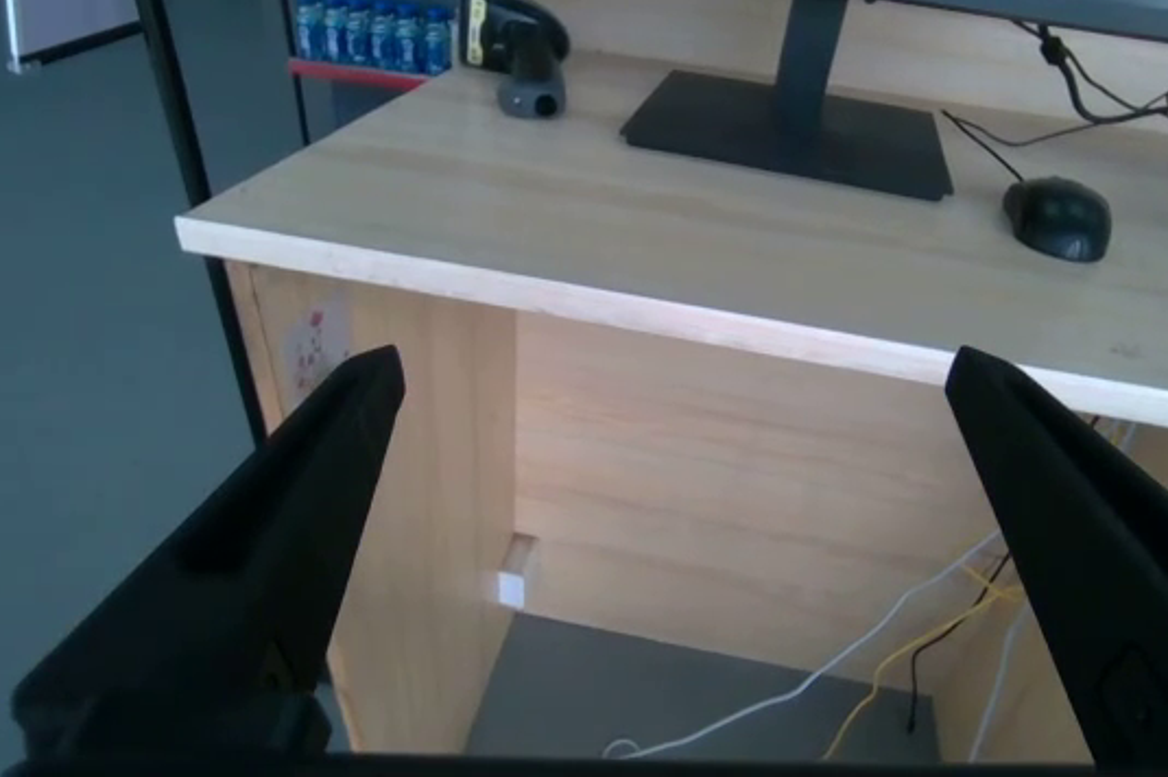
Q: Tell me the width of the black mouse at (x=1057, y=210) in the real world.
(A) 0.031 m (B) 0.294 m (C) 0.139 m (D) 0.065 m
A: D
